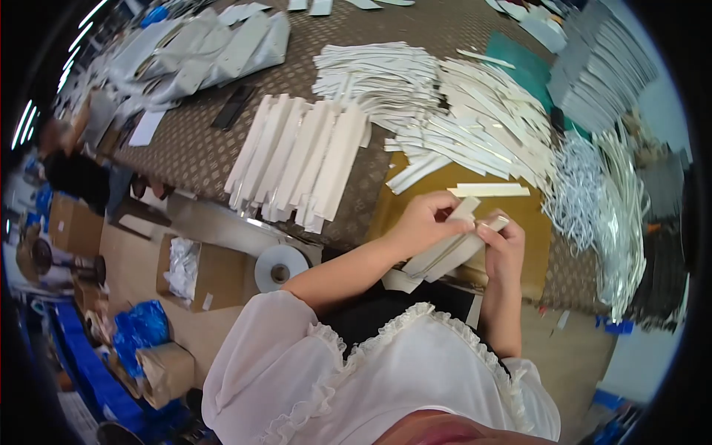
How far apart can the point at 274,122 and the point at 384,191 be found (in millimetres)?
267

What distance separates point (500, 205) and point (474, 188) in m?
0.082

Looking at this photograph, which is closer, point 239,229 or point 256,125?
point 256,125

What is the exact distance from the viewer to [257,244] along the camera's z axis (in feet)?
3.958

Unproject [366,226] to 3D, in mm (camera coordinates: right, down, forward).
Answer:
(28, 10, 433)

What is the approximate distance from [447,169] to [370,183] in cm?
16.8

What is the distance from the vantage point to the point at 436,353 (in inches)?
8.59

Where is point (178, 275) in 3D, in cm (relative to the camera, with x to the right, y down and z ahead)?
(-89.2, 28.1, 89.5)

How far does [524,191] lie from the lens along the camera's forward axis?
0.420 m

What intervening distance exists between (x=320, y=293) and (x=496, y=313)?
27.8cm

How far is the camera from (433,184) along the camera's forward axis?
0.434 meters

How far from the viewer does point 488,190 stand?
42.4 cm

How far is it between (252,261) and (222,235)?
238mm

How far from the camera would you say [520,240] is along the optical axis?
0.842 ft

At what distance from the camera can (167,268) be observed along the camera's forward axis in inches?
35.35

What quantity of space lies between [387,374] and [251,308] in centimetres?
16.7

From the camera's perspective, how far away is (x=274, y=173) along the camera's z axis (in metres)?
0.414

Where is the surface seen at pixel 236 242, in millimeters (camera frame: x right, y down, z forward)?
(-662, 123, 1182)

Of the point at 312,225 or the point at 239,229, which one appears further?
the point at 239,229

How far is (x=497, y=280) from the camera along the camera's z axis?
280mm
